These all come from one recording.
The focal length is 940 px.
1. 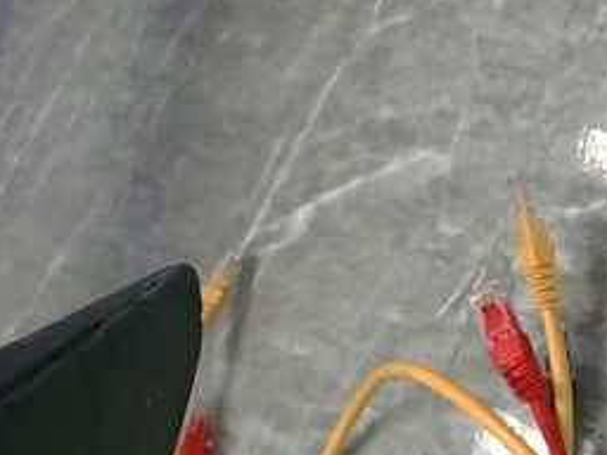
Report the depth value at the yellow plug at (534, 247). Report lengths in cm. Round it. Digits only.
31

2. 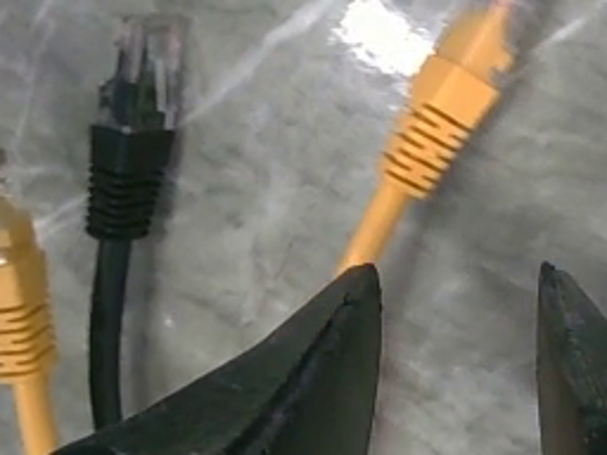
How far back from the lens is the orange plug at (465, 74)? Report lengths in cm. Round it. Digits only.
15

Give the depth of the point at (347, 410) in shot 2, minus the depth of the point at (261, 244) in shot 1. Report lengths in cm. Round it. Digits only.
-34

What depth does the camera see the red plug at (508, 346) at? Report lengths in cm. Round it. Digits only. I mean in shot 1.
31

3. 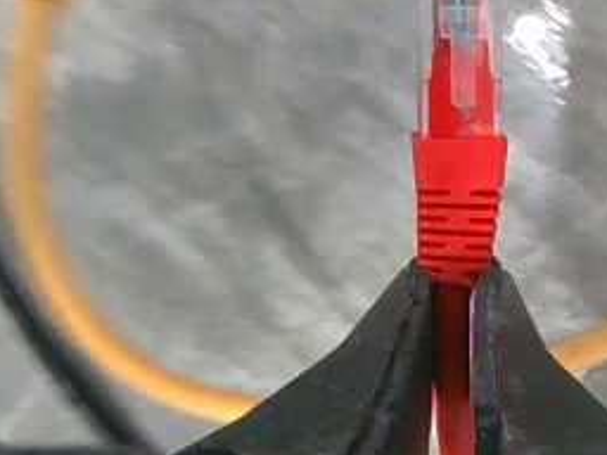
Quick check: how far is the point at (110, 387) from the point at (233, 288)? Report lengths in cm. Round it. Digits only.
5

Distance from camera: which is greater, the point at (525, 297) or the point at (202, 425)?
point at (202, 425)

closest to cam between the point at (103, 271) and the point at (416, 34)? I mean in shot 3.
point at (416, 34)

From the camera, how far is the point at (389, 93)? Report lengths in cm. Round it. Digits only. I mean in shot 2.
17

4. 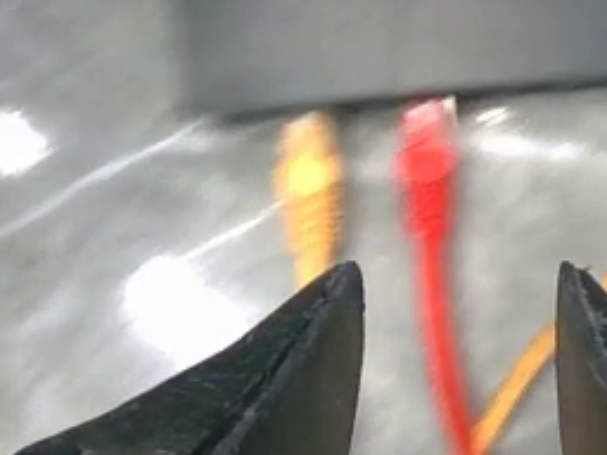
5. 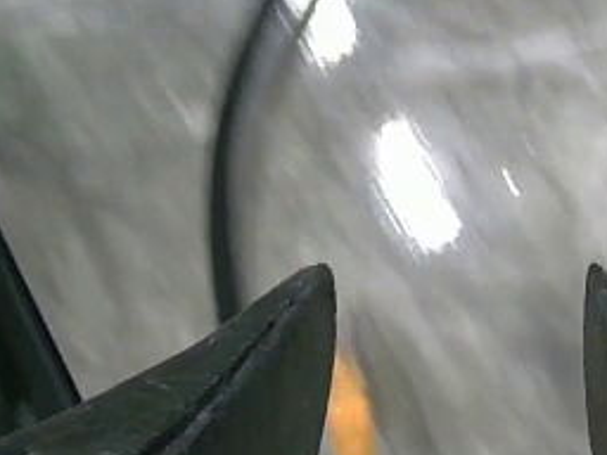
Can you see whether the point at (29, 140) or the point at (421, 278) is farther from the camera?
point at (29, 140)

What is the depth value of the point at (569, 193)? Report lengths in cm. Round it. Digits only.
22

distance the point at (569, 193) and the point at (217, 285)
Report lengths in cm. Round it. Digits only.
9

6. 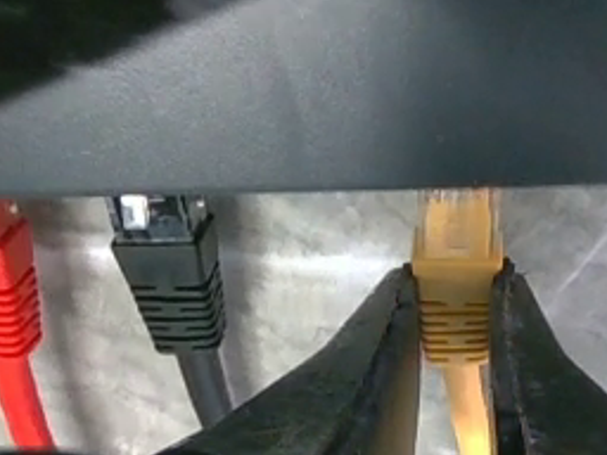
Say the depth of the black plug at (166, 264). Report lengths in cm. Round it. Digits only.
14

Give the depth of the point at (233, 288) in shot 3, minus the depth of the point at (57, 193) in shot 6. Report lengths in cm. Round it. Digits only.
9

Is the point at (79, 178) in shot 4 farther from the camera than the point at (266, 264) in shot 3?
yes

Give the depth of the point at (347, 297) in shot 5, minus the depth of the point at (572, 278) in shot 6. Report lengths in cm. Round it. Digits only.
9

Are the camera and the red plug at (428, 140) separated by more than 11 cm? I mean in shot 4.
yes

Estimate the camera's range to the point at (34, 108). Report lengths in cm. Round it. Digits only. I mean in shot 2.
20

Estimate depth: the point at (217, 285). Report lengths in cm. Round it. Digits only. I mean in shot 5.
25

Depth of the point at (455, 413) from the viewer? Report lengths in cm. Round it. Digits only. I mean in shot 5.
23

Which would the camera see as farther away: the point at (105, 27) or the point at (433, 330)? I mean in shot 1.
point at (105, 27)

